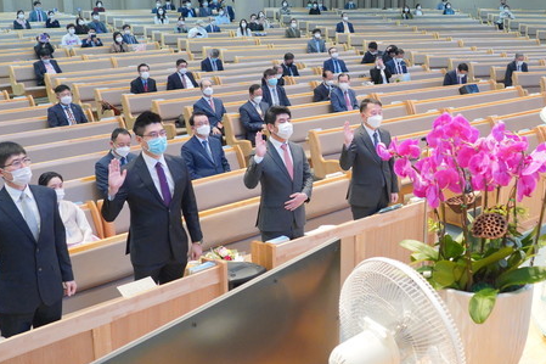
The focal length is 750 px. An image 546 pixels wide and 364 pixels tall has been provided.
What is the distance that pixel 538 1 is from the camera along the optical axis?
29.2 metres

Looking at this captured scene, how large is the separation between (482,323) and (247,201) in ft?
10.6

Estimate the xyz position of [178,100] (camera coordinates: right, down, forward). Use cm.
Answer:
(-128, -113, 1058)

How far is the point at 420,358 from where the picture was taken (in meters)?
1.66

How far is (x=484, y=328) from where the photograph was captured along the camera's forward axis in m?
2.80

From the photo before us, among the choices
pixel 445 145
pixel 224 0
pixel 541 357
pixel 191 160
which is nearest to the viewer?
pixel 445 145

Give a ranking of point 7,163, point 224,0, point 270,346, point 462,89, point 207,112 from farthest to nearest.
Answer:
point 224,0 → point 462,89 → point 207,112 → point 7,163 → point 270,346

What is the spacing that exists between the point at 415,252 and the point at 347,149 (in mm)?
2647

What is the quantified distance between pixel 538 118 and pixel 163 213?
6.36 metres

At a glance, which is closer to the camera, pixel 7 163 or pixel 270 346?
pixel 270 346

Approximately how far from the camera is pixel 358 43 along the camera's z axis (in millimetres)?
19206

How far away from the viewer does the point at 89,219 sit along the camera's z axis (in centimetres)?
595

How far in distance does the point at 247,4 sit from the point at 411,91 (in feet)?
44.9

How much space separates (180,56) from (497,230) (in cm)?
1343

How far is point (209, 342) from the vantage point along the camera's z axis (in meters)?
1.41

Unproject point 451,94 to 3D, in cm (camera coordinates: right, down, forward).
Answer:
(284, -139, 1166)

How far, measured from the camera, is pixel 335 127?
365 inches

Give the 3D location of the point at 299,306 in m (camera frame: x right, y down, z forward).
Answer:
(0.06, 0.27, 1.64)

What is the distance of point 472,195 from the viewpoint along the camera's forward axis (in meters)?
2.88

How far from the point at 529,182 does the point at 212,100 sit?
697 centimetres

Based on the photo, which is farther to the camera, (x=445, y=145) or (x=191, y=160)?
(x=191, y=160)

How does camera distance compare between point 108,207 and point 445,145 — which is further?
point 108,207

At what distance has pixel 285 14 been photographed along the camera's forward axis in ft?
84.6
